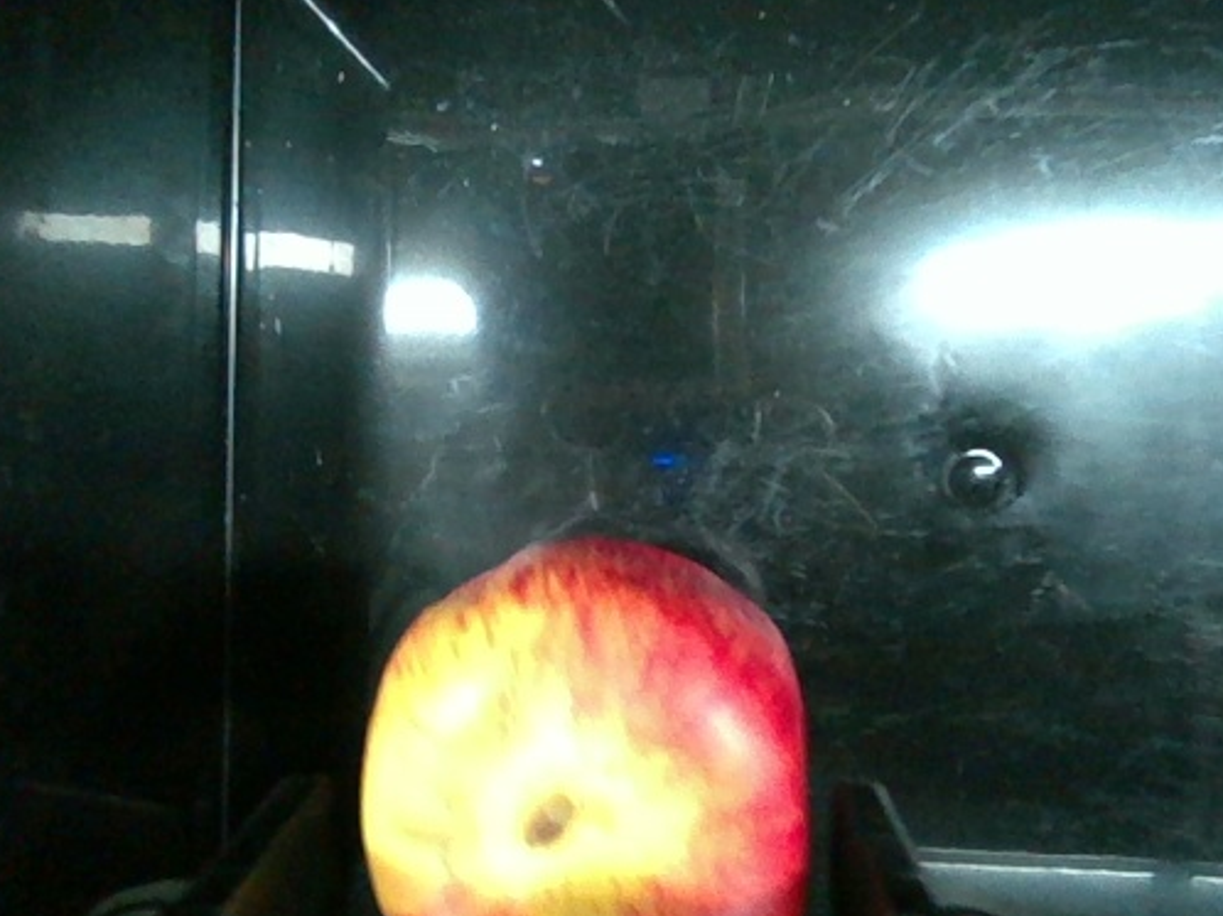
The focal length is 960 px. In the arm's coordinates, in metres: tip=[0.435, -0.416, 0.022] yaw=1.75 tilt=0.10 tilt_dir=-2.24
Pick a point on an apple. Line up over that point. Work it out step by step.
Apple: pixel (585, 779)
Spot straight below the gripper: (581, 851)
Error right in the image ≈ 0.007 m
Error up in the image ≈ 0.026 m
Image right, in the arm's axes = (cos(yaw), sin(yaw)) = (cos(1.75), sin(1.75)) = (-0.178, 0.984)
Image up, in the arm's axes = (-sin(yaw), cos(yaw)) = (-0.984, -0.178)
Move = error right * image right + error up * image up = 0.007 * (-0.178, 0.984) + 0.026 * (-0.984, -0.178) = (-0.027, 0.002) m
Goal = tip + move = (0.435, -0.416) + (-0.027, 0.002) = (0.408, -0.414) m
Distance to move = sqrt((-0.027)^2 + 0.002^2) = 0.027 m
Lined up before the move (within 0.02 m)? 0.027 >= 0.02, so no
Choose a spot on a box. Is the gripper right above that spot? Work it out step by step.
Box: pixel (1076, 507)
Spot straight below the gripper: (581, 851)
Error right in the image ≈ 0.093 m
Error up in the image ≈ 0.057 m
Image right, in the arm's axes = (cos(yaw), sin(yaw)) = (cos(1.75), sin(1.75)) = (-0.178, 0.984)
Image up, in the arm's axes = (-sin(yaw), cos(yaw)) = (-0.984, -0.178)
Move = error right * image right + error up * image up = 0.093 * (-0.178, 0.984) + 0.057 * (-0.984, -0.178) = (-0.073, 0.081) m
Goal = tip + move = (0.435, -0.416) + (-0.073, 0.081) = (0.362, -0.335) m
Distance to move = sqrt((-0.073)^2 + 0.081^2) = 0.109 m
Lined up (within 0.02 m)? 0.109 >= 0.02, so no
